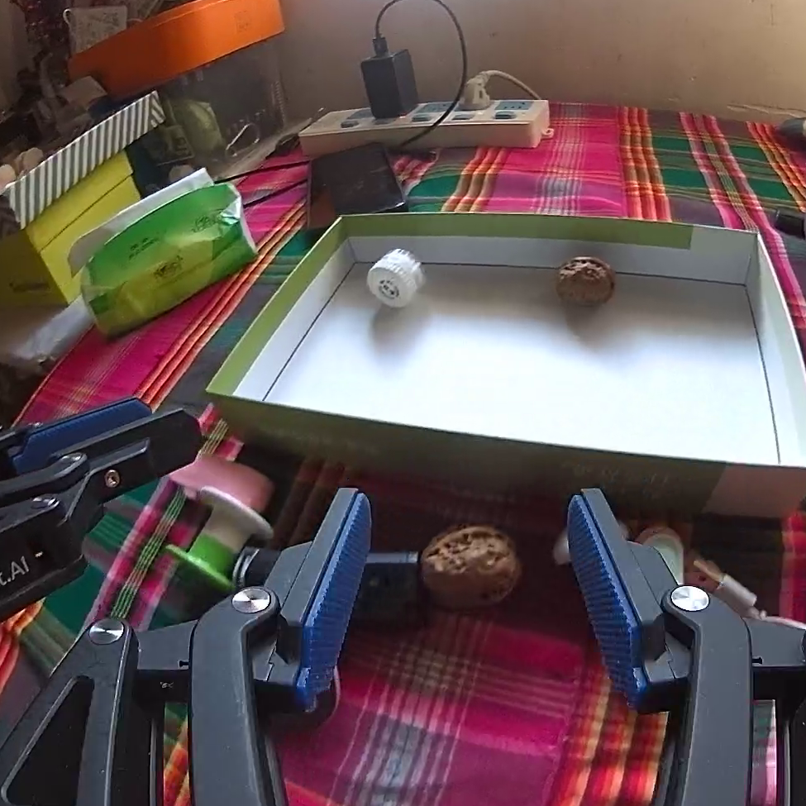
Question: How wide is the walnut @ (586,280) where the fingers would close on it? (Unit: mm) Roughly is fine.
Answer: 29 mm or so.

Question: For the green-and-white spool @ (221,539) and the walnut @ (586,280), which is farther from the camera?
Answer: Looks like the walnut.

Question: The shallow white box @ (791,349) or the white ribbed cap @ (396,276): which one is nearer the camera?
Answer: The closer one is the shallow white box.

